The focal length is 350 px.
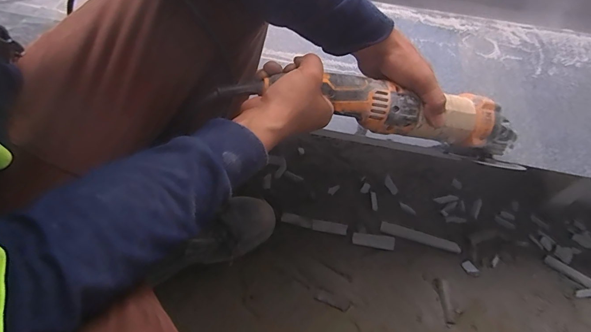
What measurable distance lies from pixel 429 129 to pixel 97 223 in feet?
1.26

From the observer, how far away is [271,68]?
40.4 cm

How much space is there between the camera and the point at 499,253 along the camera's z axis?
654 mm

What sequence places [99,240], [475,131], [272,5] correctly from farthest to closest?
[475,131] > [272,5] > [99,240]

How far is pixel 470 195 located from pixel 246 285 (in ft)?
1.59

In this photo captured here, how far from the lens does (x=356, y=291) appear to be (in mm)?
606

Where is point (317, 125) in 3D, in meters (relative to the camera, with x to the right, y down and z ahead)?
(0.026, -0.048, 0.410)

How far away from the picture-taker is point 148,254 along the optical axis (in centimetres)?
25.2

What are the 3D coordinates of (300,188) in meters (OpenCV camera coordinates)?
(0.010, 0.046, 0.714)

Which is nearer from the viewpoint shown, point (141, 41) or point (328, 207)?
point (141, 41)

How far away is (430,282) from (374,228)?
131mm

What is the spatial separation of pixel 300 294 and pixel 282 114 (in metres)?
0.38

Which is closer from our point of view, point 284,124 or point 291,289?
point 284,124

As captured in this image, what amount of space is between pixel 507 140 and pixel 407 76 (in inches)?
7.47

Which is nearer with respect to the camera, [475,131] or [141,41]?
[141,41]

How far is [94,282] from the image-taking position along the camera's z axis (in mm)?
218

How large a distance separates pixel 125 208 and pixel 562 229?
0.79m

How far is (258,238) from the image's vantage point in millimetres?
618

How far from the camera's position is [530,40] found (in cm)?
70.5

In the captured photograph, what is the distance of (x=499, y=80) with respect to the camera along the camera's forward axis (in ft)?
2.08

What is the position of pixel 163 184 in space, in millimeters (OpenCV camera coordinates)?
(-103, 14, 275)

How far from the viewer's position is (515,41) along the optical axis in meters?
0.71

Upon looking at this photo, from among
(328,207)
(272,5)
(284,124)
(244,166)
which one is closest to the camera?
(244,166)
